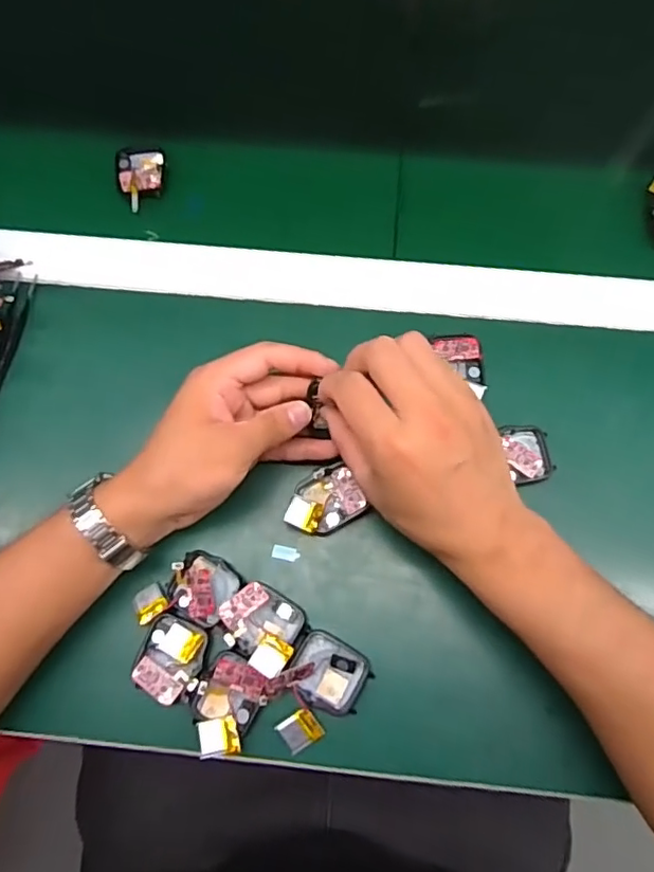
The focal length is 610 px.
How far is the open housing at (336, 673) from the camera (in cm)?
36.5
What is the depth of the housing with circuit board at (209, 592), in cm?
37.7
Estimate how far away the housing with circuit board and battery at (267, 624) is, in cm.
36.6
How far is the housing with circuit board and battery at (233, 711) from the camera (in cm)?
35.6
